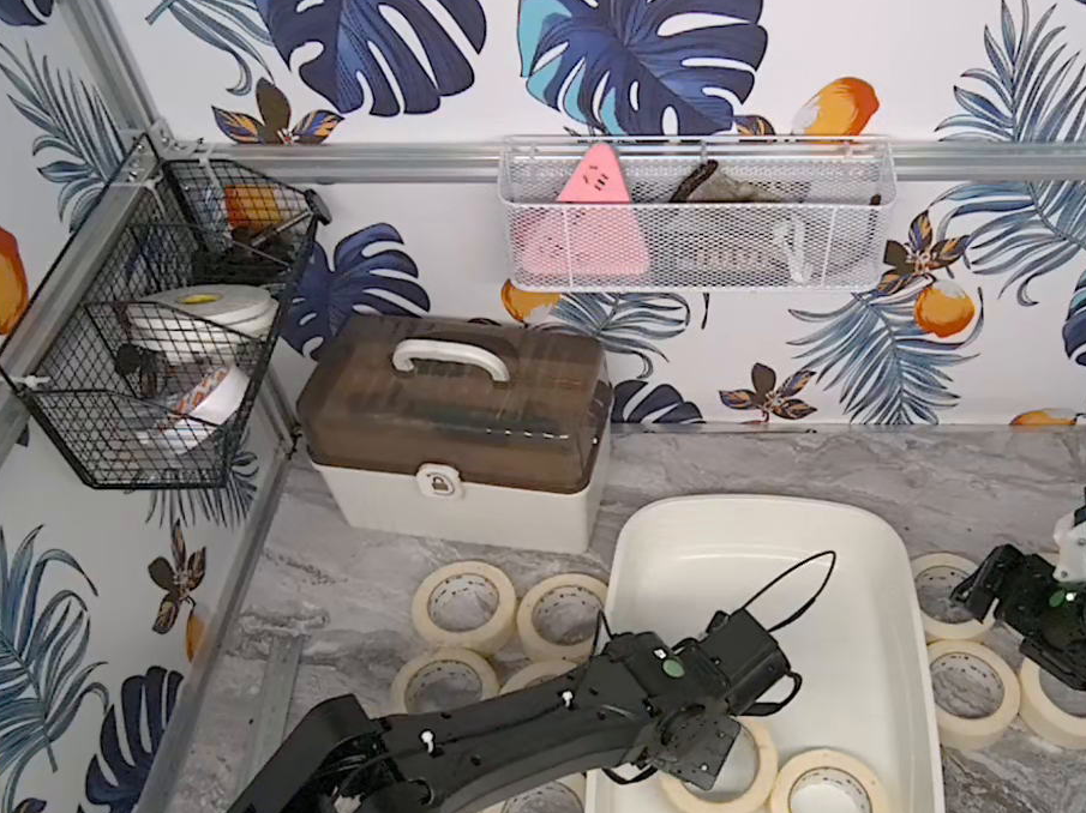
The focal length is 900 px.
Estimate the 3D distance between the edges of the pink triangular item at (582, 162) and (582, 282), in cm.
11.7
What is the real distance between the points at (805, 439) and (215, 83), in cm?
79.6
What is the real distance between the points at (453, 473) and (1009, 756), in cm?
66.6
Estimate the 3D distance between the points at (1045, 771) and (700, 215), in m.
0.69
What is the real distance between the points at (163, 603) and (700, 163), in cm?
75.7
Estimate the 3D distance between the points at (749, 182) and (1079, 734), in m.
0.67
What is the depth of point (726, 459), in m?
1.22
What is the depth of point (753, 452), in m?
1.22
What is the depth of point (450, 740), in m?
0.50
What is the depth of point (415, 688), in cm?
95.5
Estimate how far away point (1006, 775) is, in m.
0.93
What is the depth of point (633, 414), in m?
1.25
